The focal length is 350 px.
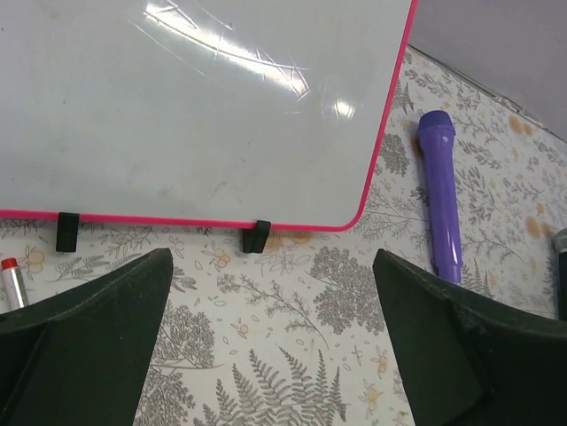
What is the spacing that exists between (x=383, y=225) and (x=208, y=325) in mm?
239

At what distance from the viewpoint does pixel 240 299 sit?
0.317m

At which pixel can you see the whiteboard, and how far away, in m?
(195, 106), 0.260 m

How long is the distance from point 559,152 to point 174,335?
2.646 ft

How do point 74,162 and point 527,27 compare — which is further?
point 527,27

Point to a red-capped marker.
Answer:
(11,282)

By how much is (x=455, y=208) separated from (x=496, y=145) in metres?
0.240

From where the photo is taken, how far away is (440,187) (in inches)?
17.52

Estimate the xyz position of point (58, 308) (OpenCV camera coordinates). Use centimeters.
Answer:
(-5.3, 2.2, 8.3)

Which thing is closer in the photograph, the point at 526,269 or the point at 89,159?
the point at 89,159

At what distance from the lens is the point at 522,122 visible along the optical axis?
25.97 inches

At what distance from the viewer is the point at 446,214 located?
43.5 cm

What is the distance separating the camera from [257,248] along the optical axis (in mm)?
312

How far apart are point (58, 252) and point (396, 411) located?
355 mm

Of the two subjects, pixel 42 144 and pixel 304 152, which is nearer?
pixel 42 144

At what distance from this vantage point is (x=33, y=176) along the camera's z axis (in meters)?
0.233

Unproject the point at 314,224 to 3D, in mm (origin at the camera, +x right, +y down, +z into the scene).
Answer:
(36, 8, 335)

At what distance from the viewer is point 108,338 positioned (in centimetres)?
9.5

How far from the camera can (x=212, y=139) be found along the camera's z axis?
0.893ft
